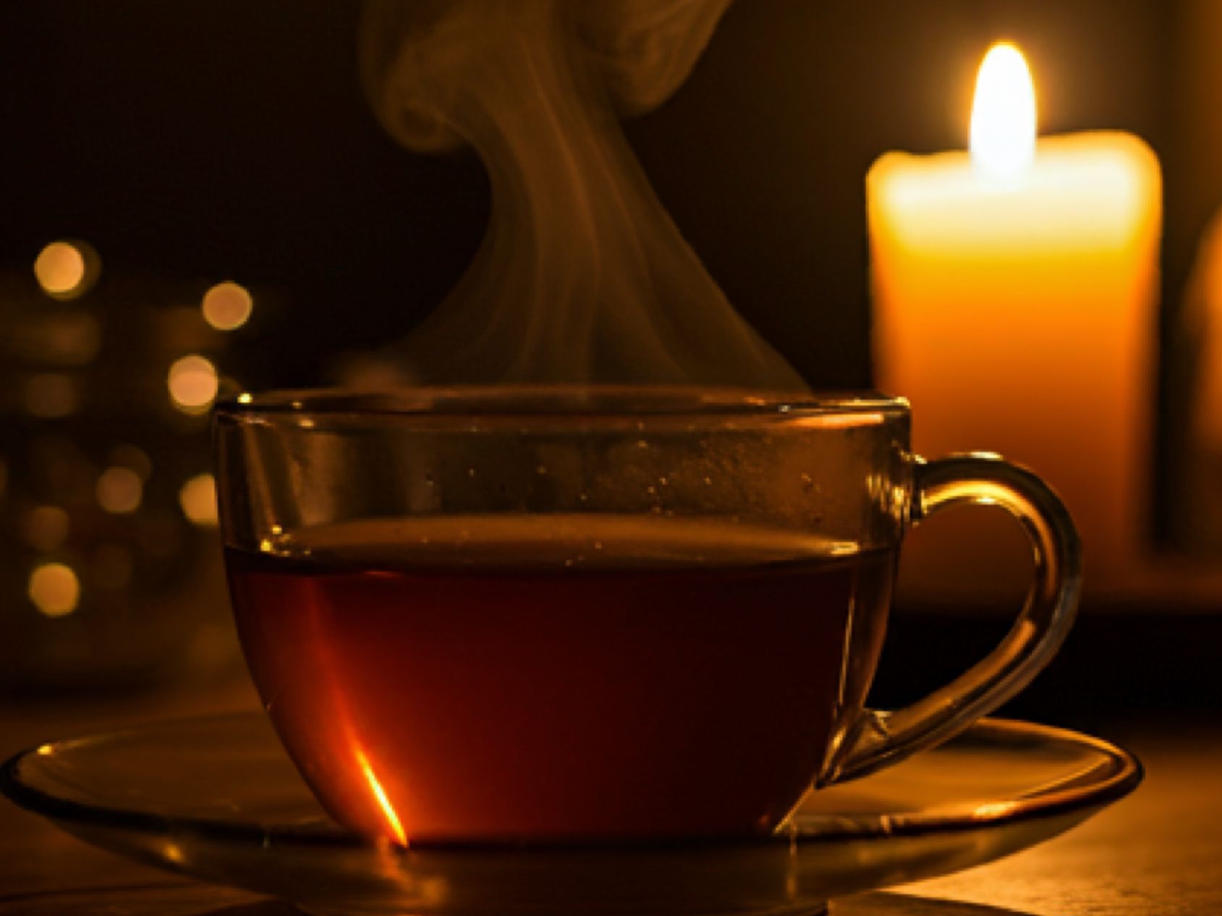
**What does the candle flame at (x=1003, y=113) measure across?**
1.3 centimetres

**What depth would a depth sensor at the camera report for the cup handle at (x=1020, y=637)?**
44.9 centimetres

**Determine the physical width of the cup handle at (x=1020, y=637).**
2.7 centimetres

